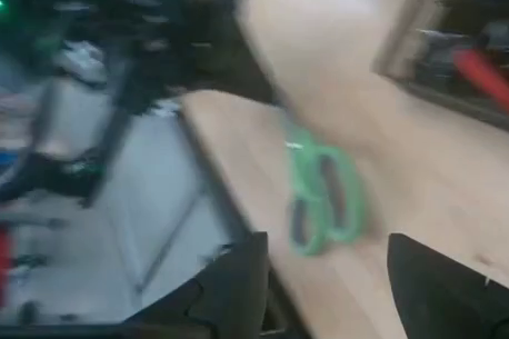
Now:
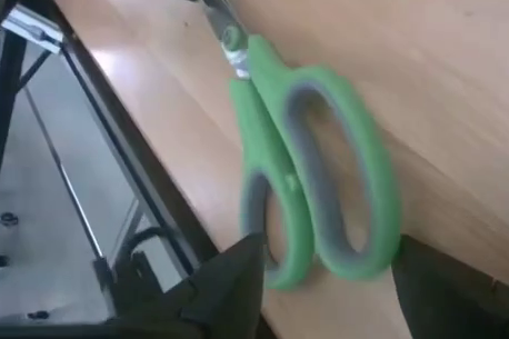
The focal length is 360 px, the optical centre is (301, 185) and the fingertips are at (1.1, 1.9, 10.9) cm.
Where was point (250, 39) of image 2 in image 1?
[301, 130]
